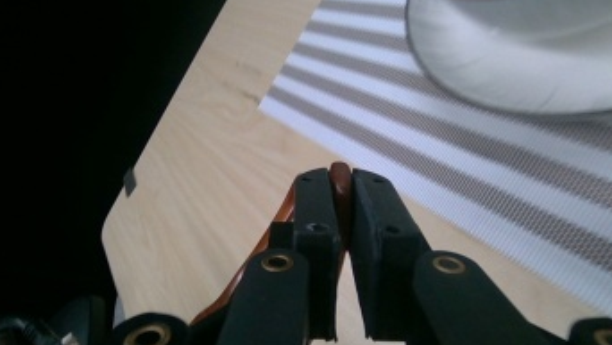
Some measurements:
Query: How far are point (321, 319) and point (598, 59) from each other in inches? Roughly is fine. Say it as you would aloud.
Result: Seven inches.
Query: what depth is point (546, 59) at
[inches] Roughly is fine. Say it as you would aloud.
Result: Seven inches.
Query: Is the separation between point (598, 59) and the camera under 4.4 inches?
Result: No.
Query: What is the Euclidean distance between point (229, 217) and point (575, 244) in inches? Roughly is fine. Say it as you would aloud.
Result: Ten inches.
